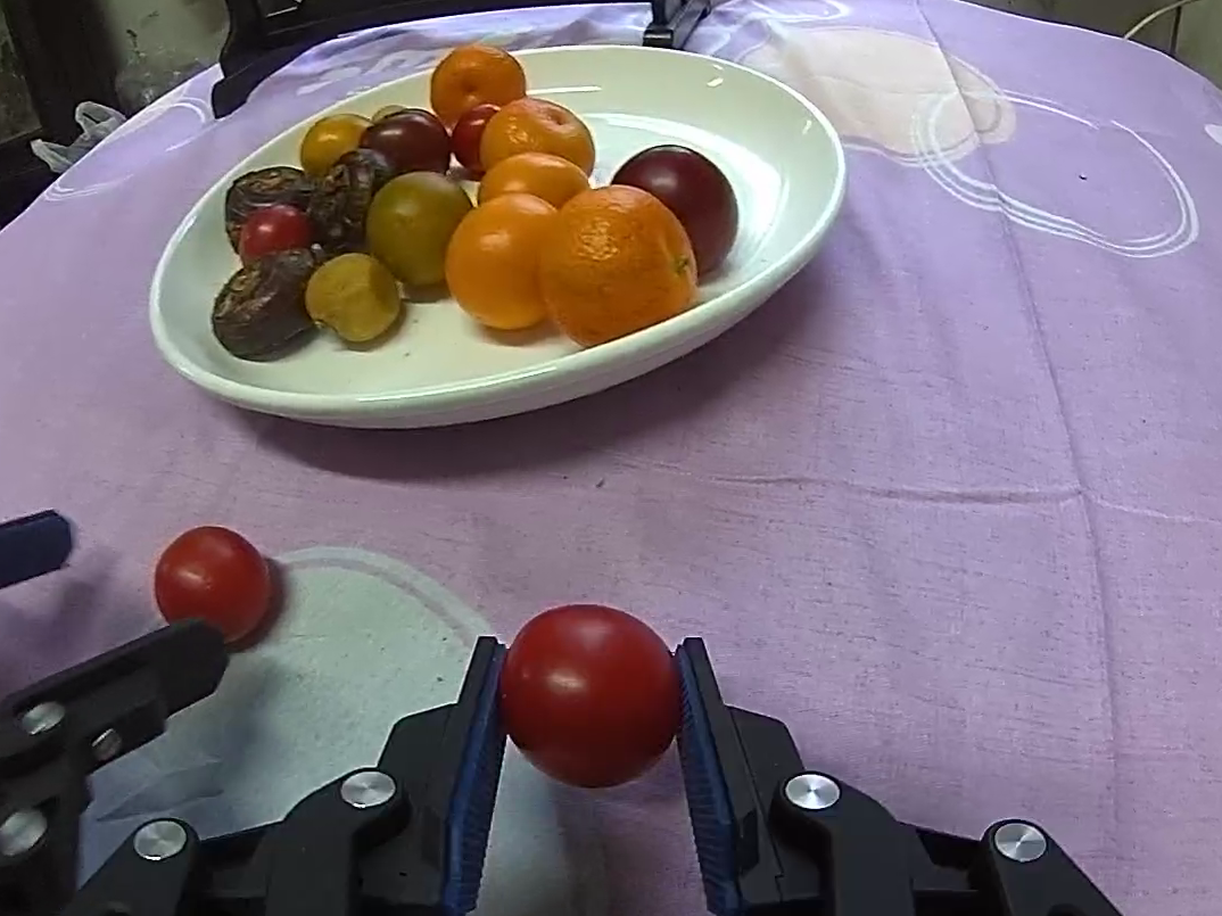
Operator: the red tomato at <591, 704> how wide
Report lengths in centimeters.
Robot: 2.8 centimetres
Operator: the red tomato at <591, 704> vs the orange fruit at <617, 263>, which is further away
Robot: the orange fruit
